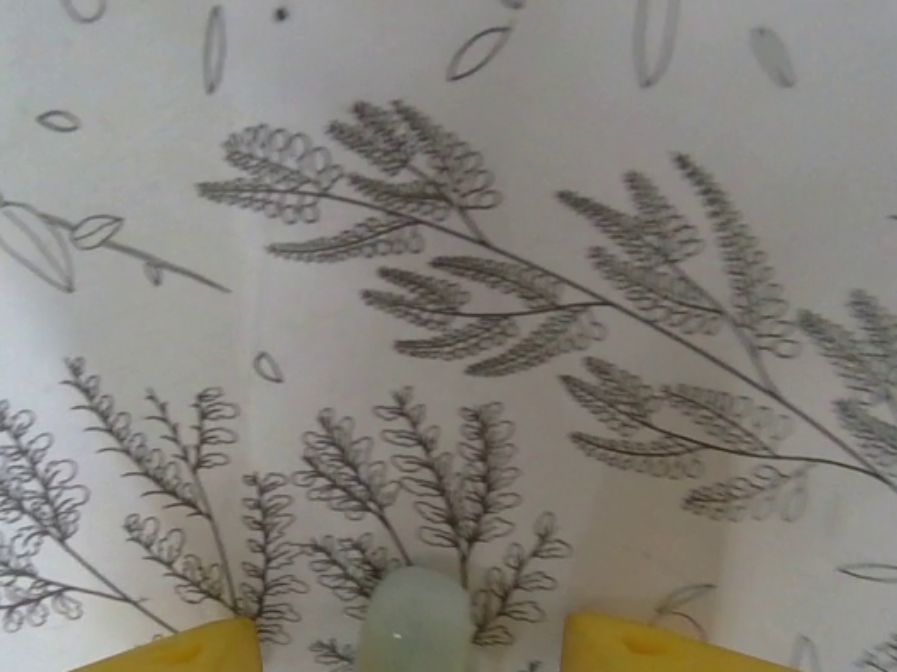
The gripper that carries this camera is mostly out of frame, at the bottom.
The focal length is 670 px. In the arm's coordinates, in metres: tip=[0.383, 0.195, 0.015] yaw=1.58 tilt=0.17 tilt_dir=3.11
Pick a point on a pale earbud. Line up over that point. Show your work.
Pale earbud: at (416, 654)
Spot straight below the gripper: (412, 648)
Offset right in the image ≈ 0.001 m
Offset up in the image ≈ 0.004 m
Image right, in the arm's axes = (cos(yaw), sin(yaw)) = (cos(1.58), sin(1.58)) = (-0.009, 1.000)
Image up, in the arm's axes = (-sin(yaw), cos(yaw)) = (-1.000, -0.009)
Move = offset right × image right + offset up × image up = 0.001 × (-0.009, 1.000) + 0.004 × (-1.000, -0.009) = (-0.004, 0.001) m
Goal = tip + move = (0.383, 0.195) + (-0.004, 0.001) = (0.379, 0.196) m
Distance to move = √((-0.004)² + 0.001²) = 0.004 m
Already lined up (within 0.02 m)? 0.004 < 0.02, so yes
